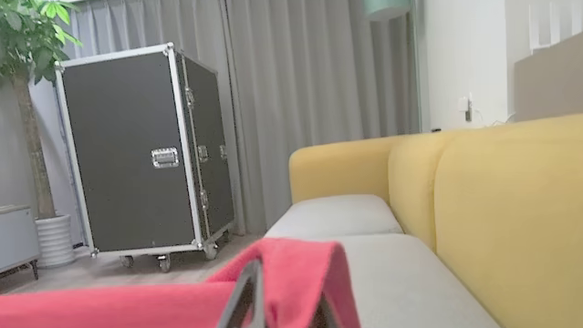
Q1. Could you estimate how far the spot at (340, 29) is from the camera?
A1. Looking through the camera, the spot at (340, 29) is about 3.59 m away.

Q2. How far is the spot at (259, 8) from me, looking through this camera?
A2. The distance between the lens and the spot at (259, 8) is 3.65 m.

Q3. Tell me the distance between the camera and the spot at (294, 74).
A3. The range from the camera to the spot at (294, 74) is 3.63 m.

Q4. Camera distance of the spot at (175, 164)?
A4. From where the picture was taken, the spot at (175, 164) is about 2.59 m away.

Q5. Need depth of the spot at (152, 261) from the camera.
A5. The camera is separated from the spot at (152, 261) by 2.96 m.

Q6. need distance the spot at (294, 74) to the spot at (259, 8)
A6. Straight-line distance, the spot at (294, 74) to the spot at (259, 8): 0.56 m.

